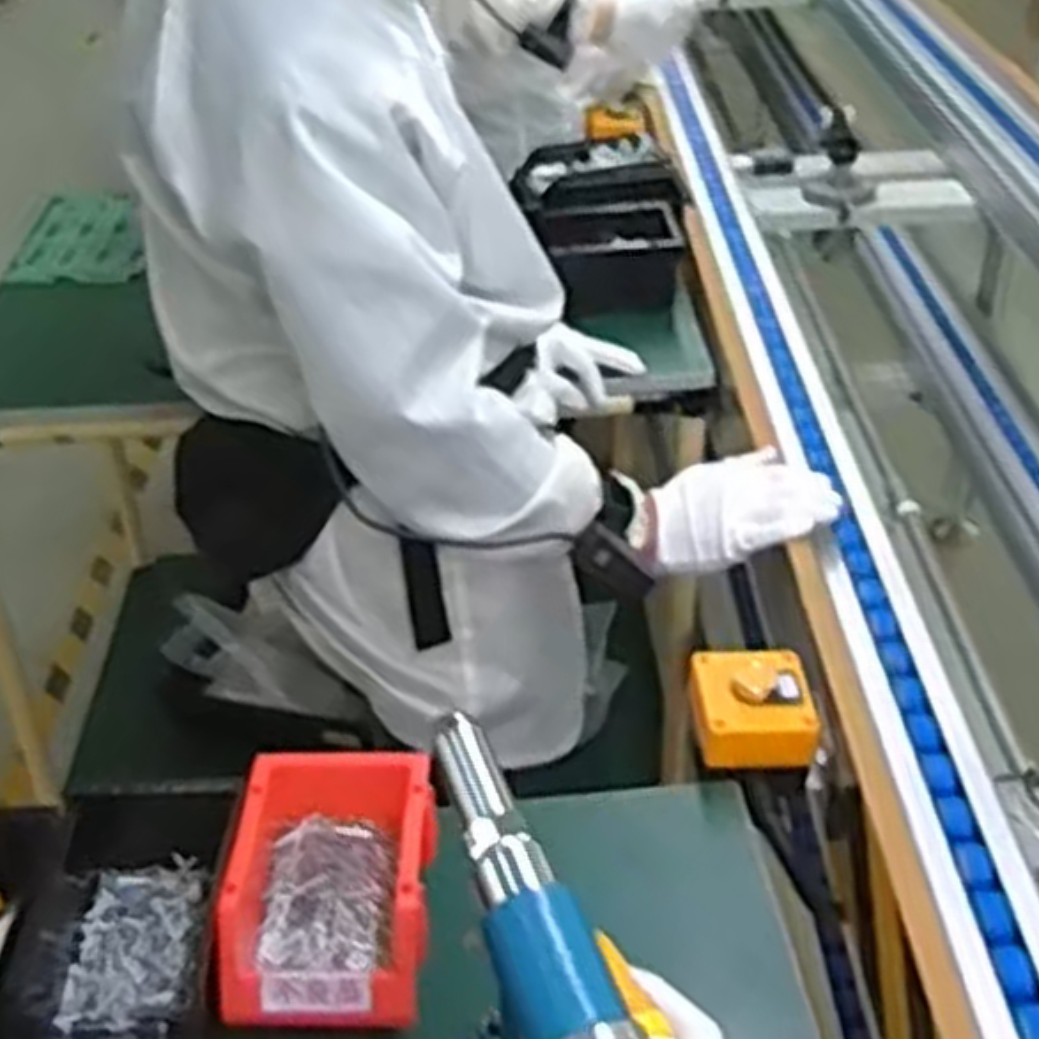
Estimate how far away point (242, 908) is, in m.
0.76
